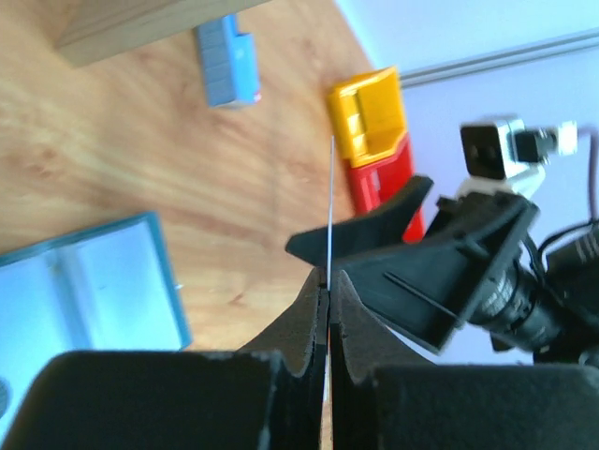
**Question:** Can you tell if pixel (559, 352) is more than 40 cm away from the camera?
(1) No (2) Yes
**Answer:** 1

